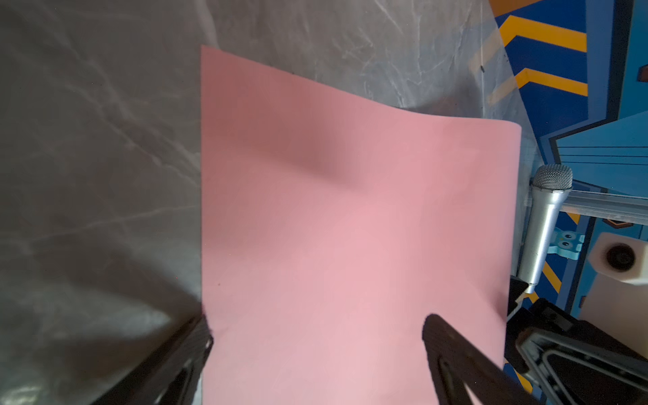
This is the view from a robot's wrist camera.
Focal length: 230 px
The end-effector-frame vertical offset from the gripper line to the pink sheet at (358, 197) comes out to 2.7 cm up.
Looking down the gripper's axis, the fingertips are behind the pink sheet by 6.0 cm.
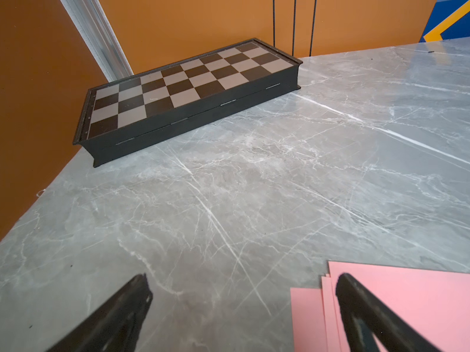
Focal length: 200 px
The end-effector-frame vertical offset from the gripper line to the pink paper at (309, 330) comes out to 4.8 cm down.
Looking down the gripper's axis, the fingertips are behind the checkered board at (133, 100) by 23.0 cm.
